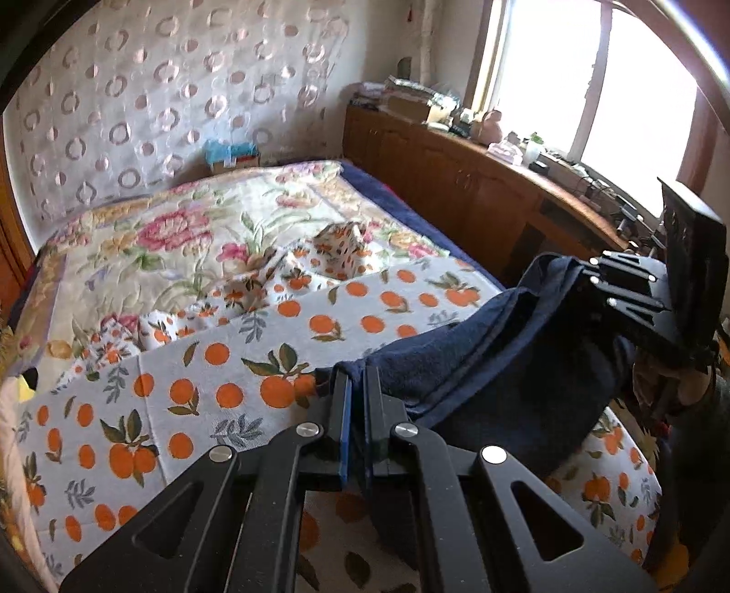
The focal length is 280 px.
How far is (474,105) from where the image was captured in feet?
4.131

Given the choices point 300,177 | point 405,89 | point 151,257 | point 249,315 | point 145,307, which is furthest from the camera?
point 405,89

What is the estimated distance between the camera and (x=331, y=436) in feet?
0.250

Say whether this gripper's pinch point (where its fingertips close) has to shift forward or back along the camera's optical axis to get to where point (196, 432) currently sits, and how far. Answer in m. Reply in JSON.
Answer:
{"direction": "forward", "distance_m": 0.028}

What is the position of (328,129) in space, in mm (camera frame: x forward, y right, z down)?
(1648, -208, -1233)

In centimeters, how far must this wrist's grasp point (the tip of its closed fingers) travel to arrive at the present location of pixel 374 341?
10.7

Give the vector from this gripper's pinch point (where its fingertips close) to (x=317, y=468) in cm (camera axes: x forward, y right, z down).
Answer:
(-6.4, -1.1, 0.7)

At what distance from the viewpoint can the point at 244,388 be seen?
18.9cm

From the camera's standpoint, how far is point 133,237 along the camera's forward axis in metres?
0.666

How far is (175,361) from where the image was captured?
19.2 cm

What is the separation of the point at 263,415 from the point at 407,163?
1565mm

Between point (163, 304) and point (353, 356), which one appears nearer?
point (353, 356)

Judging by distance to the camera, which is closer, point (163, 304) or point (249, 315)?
point (249, 315)

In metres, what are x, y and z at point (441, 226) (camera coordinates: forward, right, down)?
(1.401, 0.436, -0.438)

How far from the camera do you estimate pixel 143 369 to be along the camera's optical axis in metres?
0.178

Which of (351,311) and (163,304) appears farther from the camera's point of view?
(163,304)

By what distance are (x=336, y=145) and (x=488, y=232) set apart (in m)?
1.251

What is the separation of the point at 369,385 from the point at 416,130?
1559mm

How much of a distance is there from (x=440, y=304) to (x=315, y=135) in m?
1.825

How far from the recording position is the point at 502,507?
47mm

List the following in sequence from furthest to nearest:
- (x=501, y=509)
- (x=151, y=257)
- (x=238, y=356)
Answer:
(x=151, y=257), (x=238, y=356), (x=501, y=509)

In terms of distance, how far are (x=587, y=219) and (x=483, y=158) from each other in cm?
53.7

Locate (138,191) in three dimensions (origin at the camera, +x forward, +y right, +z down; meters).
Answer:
(1.198, -1.308, -0.707)

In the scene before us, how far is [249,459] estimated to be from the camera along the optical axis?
0.228 feet

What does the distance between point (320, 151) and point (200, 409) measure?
6.435 ft

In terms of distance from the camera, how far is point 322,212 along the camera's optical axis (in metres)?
0.872

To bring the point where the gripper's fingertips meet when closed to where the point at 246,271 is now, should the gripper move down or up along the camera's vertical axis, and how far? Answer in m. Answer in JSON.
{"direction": "up", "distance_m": 0.126}
